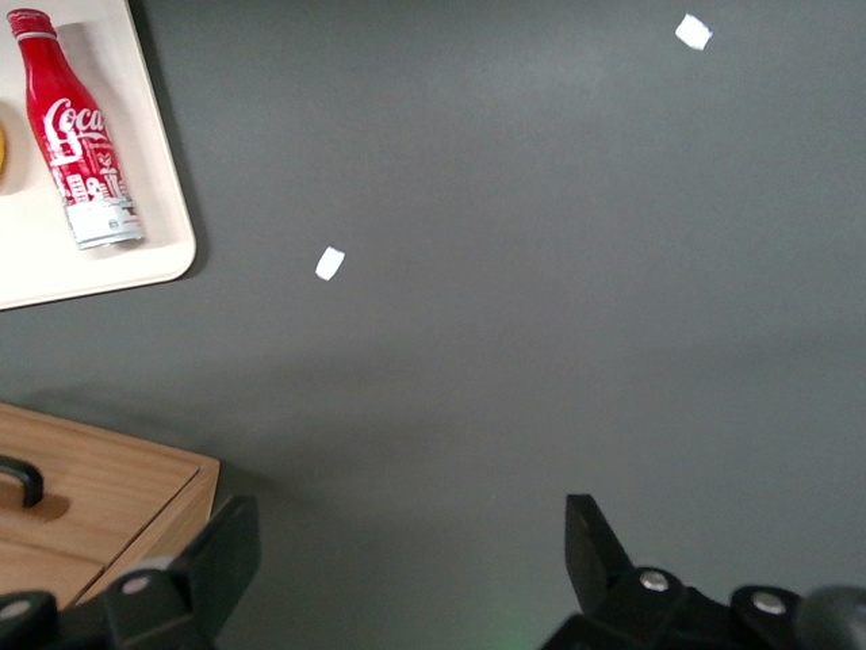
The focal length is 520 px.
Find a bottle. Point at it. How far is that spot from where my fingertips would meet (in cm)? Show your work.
Where the fingertips would meet: pixel (406, 505), depth ≈ 15.5 cm
Bottle: pixel (79, 129), depth ≈ 42.4 cm
Ahead = object depth - fingertip depth = 42.4 - 15.5 = 26.9 cm
Right of the fingertips ≈ -28.6 cm
Down from the fingertips ≈ -21.5 cm
Distance = √(ahead² + right² + down²) = √(26.9² + (-28.6)² + (-21.5)²) = 44.8 cm
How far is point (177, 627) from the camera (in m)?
0.09
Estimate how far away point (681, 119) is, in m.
0.46
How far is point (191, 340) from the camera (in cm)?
50.2
